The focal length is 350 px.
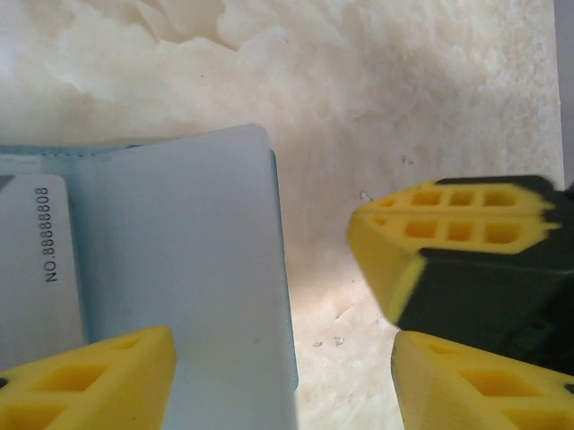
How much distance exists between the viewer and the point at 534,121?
16.68 inches

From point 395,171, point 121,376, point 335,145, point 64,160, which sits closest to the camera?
point 121,376

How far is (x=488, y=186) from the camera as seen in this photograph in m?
0.126

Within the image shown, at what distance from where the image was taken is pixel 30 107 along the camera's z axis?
0.102 metres

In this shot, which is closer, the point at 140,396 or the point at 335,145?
the point at 140,396

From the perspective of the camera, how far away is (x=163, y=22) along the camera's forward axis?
12.8 centimetres

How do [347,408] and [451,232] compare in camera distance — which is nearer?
[451,232]

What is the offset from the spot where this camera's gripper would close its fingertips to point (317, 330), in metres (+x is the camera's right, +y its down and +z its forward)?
(0.018, 0.021, 0.081)

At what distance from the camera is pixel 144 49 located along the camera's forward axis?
0.405ft

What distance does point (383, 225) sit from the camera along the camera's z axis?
0.131 m

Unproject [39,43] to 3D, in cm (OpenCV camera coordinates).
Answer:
(-7.2, -5.2, 10.3)

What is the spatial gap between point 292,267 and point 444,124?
0.184 m

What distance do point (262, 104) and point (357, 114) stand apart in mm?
68

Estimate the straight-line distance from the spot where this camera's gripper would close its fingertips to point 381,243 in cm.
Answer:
5.1

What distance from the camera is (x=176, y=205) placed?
0.365 feet

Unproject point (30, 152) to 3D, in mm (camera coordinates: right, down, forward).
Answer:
(-73, -19, 102)

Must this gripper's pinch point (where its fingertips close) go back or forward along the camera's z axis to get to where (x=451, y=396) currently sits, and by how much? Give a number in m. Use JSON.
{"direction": "back", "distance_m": 0.030}

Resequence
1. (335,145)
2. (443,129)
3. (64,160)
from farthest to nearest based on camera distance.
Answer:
1. (443,129)
2. (335,145)
3. (64,160)

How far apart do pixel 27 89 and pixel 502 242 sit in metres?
0.150

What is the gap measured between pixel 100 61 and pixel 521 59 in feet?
1.493

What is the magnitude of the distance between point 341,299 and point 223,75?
4.86 inches

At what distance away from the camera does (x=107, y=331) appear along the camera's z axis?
0.107 m

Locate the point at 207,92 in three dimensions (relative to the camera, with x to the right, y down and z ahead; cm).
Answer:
(-2.9, -5.0, 13.9)

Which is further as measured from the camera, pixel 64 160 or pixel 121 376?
pixel 64 160

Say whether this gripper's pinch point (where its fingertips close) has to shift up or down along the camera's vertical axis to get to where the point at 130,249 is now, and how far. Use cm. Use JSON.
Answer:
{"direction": "up", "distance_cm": 2.5}

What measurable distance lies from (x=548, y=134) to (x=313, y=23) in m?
0.440

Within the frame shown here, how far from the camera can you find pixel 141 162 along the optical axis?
0.111m
